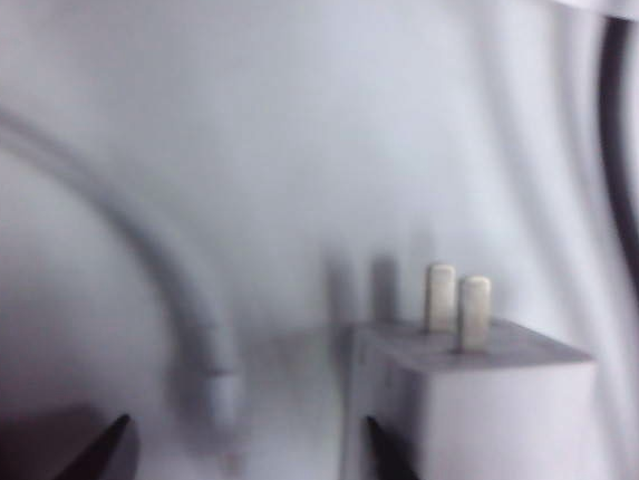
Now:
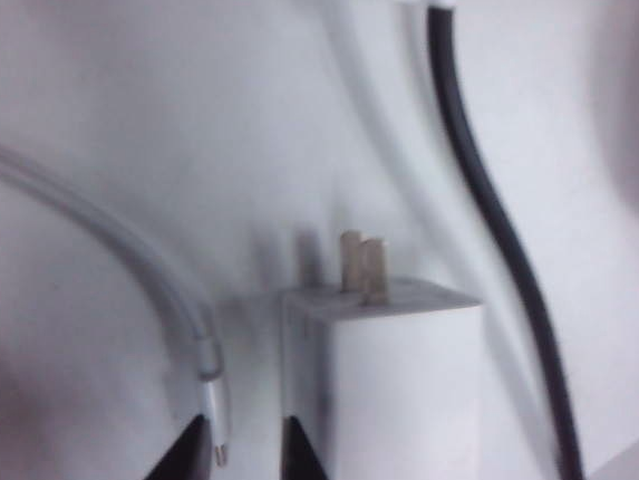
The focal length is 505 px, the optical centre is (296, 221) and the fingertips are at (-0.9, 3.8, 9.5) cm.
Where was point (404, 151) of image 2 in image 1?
[537, 179]
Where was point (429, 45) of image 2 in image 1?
[600, 64]
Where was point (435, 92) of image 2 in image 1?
[596, 118]
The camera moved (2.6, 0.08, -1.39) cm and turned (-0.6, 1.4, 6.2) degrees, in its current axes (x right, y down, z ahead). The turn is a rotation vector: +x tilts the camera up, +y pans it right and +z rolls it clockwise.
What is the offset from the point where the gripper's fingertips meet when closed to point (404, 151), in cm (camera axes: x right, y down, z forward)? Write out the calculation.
Same point in image 1: (537, 179)
Lens distortion: small
With the camera's turn undone = (537, 179) rotated by (0.6, -1.4, -6.2) degrees = (516, 149)
Parallax in x = 516 − 404 = 112 px
Pixels from centre = 516 − 296 = 220 px
Depth = (focal length × move right − pixels from centre × move ahead) ÷ parallax = (505 × 2.6 − 220 × (-1.39)) ÷ 112 = (1313 − (-305.8)) ÷ 112 = 1618.8 ÷ 112 = 14.5 cm
Right of the camera = (x − centre x) × depth ÷ focal length = (404 − 296) × 14.5 ÷ 505 = 3.1 cm
Down from the camera = (y − centre y) × depth ÷ focal length = (151 − 221) × 14.5 ÷ 505 = -2.0 cm
Offset = (right, down, depth) − fingertips = (3.1, -2.0, 14.5) − (-0.9, 3.8, 9.5) = (4.0, -5.8, 5.0) cm
Between the fingers? no
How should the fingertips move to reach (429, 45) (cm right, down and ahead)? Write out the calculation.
Same point in image 1: (600, 64)
Lens distortion: small
With the camera's turn undone = (600, 64) rotated by (0.6, -1.4, -6.2) degrees = (566, 29)
Parallax in x = 566 − 429 = 137 px
Pixels from centre = 566 − 296 = 270 px
Depth = (focal length × move right − pixels from centre × move ahead) ÷ parallax = (505 × 2.6 − 270 × (-1.39)) ÷ 137 = (1313 − (-375.3)) ÷ 137 = 1688.3 ÷ 137 = 12.3 cm
Right of the camera = (x − centre x) × depth ÷ focal length = (429 − 296) × 12.3 ÷ 505 = 3.2 cm
Down from the camera = (y − centre y) × depth ÷ focal length = (45 − 221) × 12.3 ÷ 505 = -4.3 cm
Offset = (right, down, depth) − fingertips = (3.2, -4.3, 12.3) − (-0.9, 3.8, 9.5) = (4.1, -8.1, 2.8) cm
Between the fingers? no
